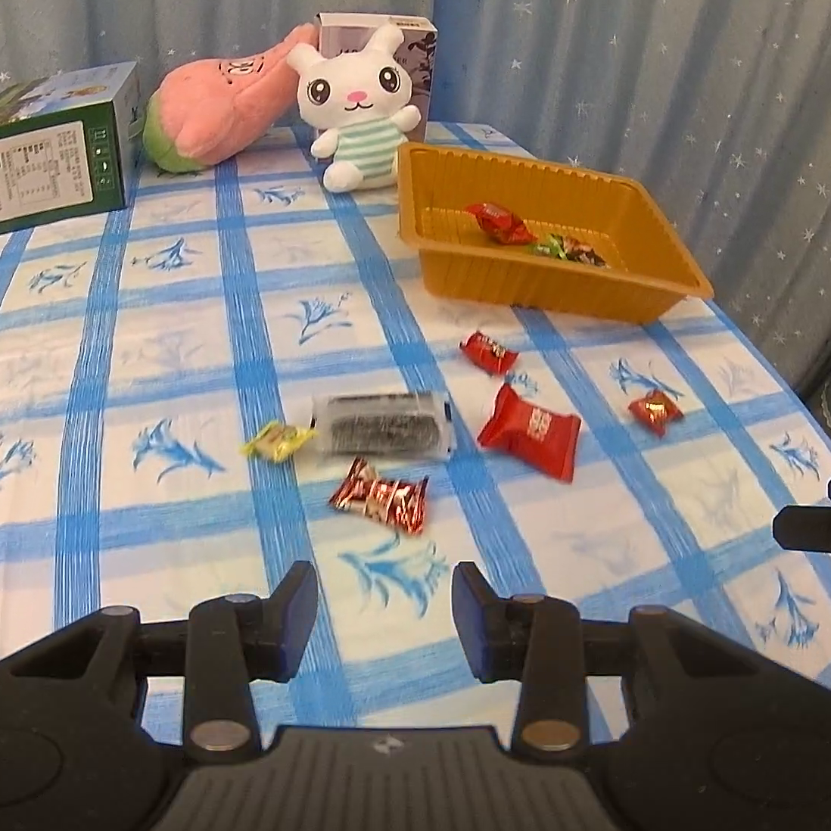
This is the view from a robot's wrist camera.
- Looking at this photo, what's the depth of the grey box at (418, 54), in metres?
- 0.549 metres
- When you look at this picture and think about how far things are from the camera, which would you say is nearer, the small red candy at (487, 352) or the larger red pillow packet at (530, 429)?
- the larger red pillow packet
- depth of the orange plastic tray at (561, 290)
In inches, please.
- 17.4 inches
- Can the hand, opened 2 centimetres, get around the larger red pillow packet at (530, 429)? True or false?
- false
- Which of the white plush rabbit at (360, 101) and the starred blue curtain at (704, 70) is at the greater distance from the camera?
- the starred blue curtain
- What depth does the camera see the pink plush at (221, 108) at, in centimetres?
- 53.5 centimetres
